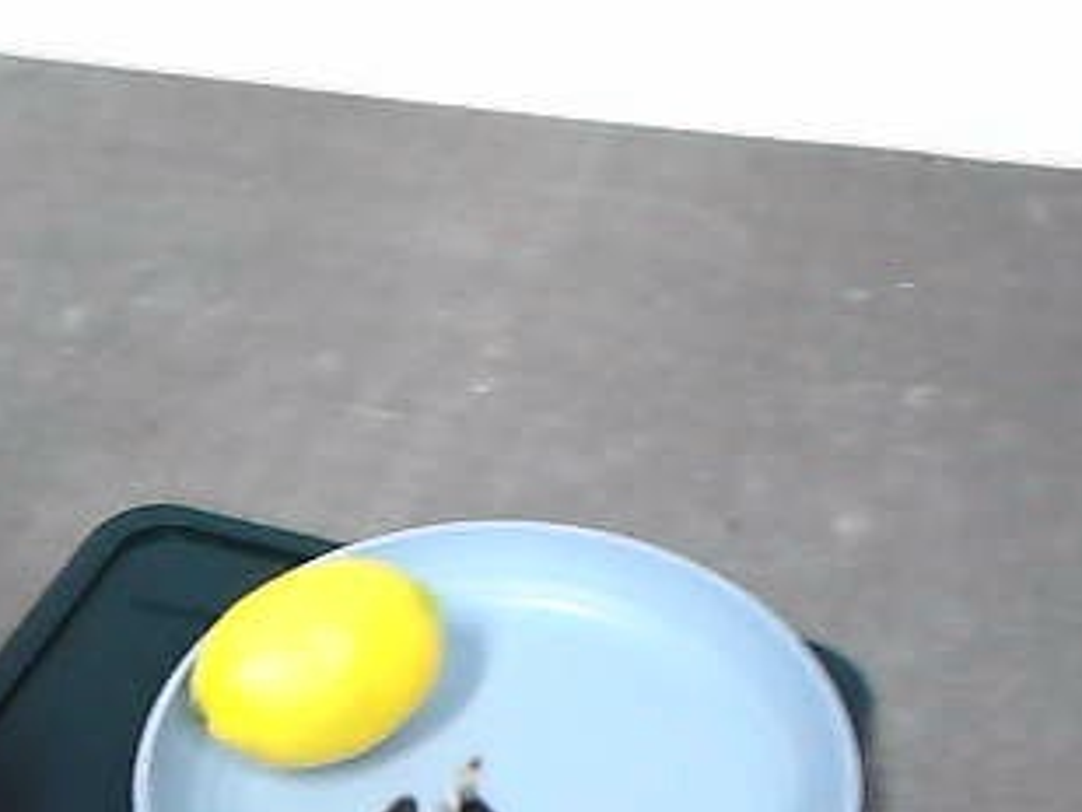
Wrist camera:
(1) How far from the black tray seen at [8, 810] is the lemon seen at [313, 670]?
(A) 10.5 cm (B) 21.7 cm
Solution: A
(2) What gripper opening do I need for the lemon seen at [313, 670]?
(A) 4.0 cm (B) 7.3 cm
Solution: B
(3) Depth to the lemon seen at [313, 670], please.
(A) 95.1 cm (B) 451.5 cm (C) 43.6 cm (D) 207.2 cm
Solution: C
